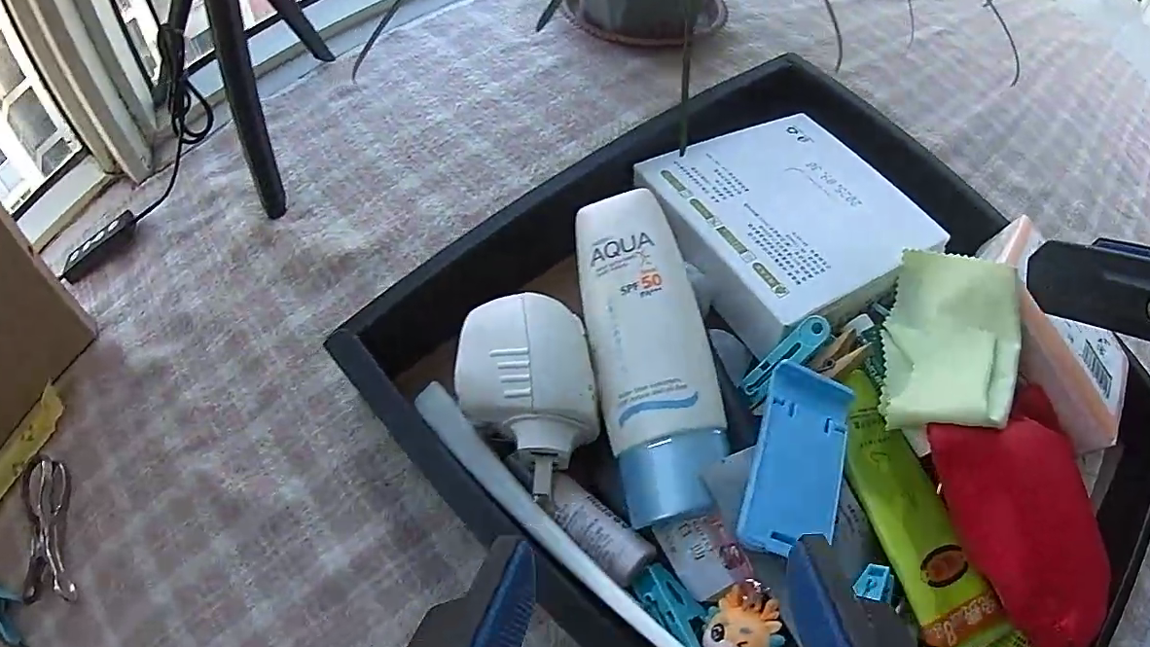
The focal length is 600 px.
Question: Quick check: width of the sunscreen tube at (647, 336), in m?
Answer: 0.045 meters.

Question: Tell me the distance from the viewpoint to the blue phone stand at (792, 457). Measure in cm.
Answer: 22.2 centimeters.

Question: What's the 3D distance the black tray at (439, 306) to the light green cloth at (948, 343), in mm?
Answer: 223 millimeters.

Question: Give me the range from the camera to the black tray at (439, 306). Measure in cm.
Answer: 24.3 centimeters.

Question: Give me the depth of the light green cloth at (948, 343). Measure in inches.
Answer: 9.7 inches.

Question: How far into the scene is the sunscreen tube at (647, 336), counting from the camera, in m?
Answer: 0.229 meters.

